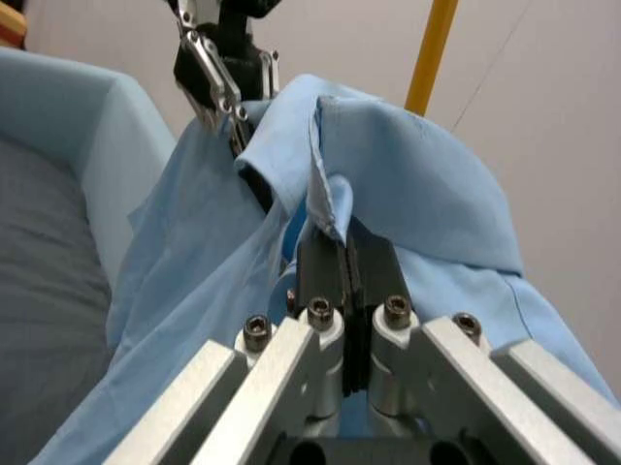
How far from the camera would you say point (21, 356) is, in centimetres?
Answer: approx. 66.7 centimetres
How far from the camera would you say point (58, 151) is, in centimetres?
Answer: approx. 122.5 centimetres
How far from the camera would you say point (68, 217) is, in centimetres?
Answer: approx. 105.8 centimetres
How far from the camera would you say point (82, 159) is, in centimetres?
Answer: approx. 129.0 centimetres
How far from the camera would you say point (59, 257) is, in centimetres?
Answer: approx. 91.9 centimetres
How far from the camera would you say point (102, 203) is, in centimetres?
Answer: approx. 118.3 centimetres
